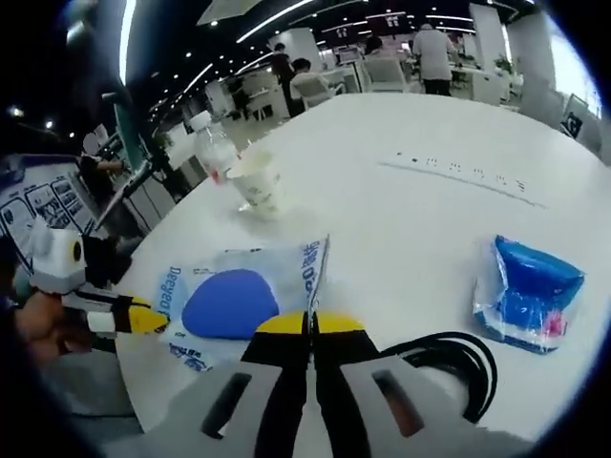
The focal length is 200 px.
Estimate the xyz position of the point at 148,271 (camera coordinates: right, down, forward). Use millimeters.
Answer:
(-328, 93, 311)

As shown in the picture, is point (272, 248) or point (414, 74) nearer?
point (272, 248)

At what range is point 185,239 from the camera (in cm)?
34.1

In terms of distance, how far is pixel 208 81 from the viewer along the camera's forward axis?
380.0cm

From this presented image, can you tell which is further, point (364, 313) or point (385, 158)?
point (385, 158)

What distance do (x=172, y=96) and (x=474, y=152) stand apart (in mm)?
5880

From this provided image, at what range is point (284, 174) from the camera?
386 mm

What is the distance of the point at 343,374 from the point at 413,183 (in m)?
0.267

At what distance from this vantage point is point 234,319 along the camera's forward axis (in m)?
0.180

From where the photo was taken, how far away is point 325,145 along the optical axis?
428mm

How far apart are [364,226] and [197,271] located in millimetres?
234

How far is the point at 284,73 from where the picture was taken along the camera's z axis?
2.585 meters

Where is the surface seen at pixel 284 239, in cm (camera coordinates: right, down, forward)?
(-3.0, 1.7, 25.5)

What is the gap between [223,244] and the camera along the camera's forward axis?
11.33 inches

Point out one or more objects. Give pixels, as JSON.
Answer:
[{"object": "blue packet", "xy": [525, 291]}, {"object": "black cable", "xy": [449, 353]}]

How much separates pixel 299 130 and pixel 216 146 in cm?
37.6

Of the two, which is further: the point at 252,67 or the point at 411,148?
the point at 252,67

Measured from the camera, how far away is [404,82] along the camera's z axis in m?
1.522
